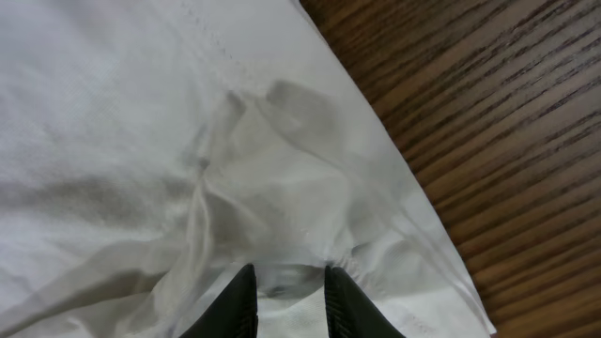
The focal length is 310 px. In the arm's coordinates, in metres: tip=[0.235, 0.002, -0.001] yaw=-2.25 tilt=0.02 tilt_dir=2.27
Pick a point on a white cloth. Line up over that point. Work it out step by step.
White cloth: at (201, 159)
Spot straight below the gripper: (297, 261)
Error right in the image: about -0.028 m
Error up in the image: about 0.036 m
Image right, in the arm's axes = (cos(yaw), sin(yaw)) = (cos(-2.25), sin(-2.25)) = (-0.628, -0.778)
Image up, in the arm's axes = (-sin(yaw), cos(yaw)) = (0.778, -0.628)
Move = error right * image right + error up * image up = -0.028 * (-0.628, -0.778) + 0.036 * (0.778, -0.628) = (0.046, -0.001) m
New position = tip + move = (0.235, 0.002) + (0.046, -0.001) = (0.281, 0.001) m
Distance to move = sqrt(0.046^2 + (-0.001)^2) = 0.046 m
Lined up before the move (within 0.02 m)? 0.046 >= 0.02, so no
